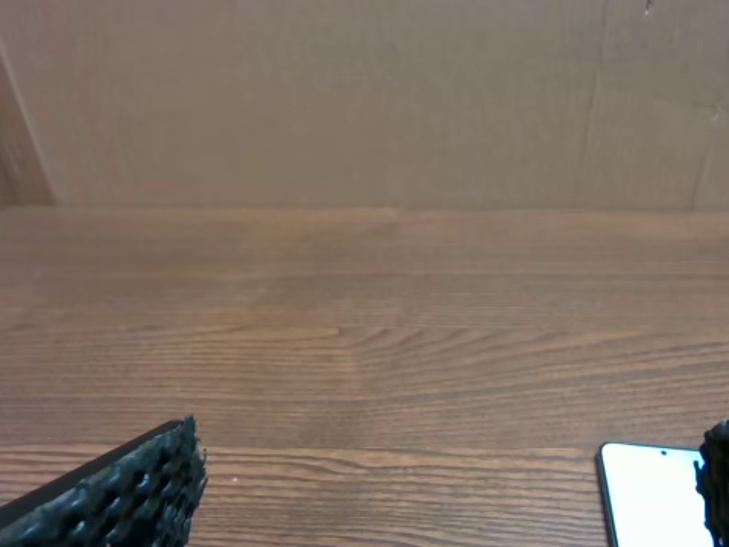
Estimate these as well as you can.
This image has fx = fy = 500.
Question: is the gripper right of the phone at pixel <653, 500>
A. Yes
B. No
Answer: B. No

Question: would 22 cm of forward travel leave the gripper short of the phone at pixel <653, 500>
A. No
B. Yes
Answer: A. No

